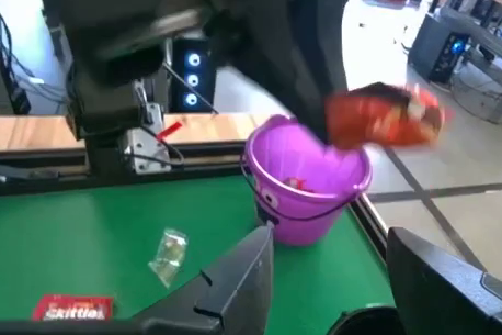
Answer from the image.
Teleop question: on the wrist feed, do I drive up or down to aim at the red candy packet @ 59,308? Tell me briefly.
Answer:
Down in the wrist-cam view.
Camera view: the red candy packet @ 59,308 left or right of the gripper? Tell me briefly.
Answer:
The answer is left.
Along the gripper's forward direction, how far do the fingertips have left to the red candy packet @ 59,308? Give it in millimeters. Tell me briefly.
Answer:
211 millimeters in the pointing direction.
